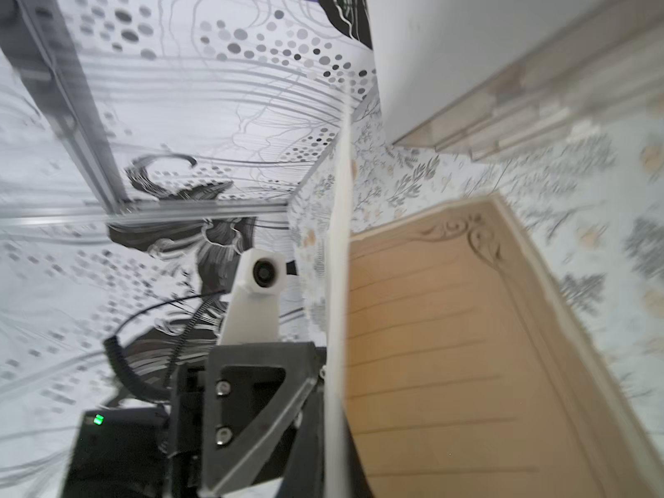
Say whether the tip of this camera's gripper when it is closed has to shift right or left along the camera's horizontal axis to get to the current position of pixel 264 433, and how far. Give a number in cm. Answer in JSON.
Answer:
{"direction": "left", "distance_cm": 2.7}

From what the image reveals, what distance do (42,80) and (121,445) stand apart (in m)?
0.36

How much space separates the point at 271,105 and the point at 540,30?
415 millimetres

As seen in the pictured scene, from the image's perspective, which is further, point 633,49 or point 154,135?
point 154,135

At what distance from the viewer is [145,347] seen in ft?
2.07

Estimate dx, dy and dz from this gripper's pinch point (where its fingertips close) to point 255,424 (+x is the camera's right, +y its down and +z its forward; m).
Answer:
(-0.032, 0.024, 0.030)

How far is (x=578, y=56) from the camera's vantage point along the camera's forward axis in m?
0.14

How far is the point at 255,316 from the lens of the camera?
19.6 cm

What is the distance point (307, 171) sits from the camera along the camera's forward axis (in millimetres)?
698

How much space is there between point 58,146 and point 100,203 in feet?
0.48

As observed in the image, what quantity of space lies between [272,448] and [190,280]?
677mm

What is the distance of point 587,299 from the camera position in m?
0.24

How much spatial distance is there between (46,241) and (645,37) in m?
0.90

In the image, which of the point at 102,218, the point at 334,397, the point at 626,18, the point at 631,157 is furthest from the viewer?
the point at 102,218

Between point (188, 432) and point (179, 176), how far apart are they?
1.882 ft

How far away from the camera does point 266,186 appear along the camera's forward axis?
2.429 feet

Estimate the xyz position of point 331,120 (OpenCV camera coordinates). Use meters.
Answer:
(-0.001, -0.230, 0.535)

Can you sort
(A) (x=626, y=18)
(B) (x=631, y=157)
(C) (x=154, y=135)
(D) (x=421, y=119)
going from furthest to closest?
(C) (x=154, y=135)
(B) (x=631, y=157)
(D) (x=421, y=119)
(A) (x=626, y=18)

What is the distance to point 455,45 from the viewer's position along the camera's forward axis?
0.16 metres

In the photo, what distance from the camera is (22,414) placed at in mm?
515

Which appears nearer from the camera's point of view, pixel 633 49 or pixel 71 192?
pixel 633 49

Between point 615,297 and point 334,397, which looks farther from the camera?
point 615,297

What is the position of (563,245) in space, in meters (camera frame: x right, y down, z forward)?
(0.201, -0.003, 0.249)

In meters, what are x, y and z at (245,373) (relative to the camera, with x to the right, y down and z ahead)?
(-0.048, 0.063, 0.151)

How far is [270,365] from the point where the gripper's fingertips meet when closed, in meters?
0.04

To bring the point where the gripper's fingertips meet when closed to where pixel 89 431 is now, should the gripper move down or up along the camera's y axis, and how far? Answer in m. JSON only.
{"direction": "down", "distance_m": 0.057}

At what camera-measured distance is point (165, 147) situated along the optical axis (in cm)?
50.5
